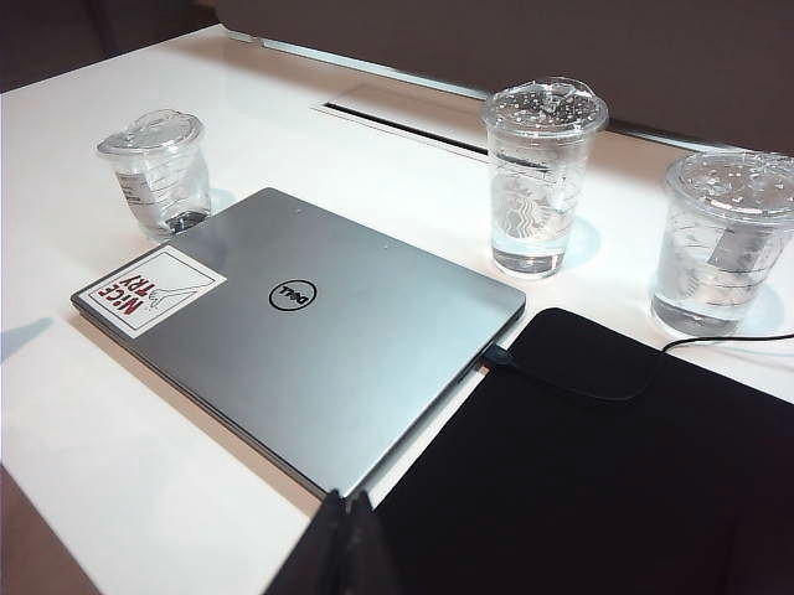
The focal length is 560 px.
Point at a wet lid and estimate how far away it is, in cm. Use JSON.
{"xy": [555, 105], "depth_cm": 43.5}
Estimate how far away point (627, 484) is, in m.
0.340
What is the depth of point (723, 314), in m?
0.421
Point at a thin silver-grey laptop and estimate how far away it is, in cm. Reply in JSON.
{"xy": [313, 329], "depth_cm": 44.0}
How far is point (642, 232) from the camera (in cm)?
55.2
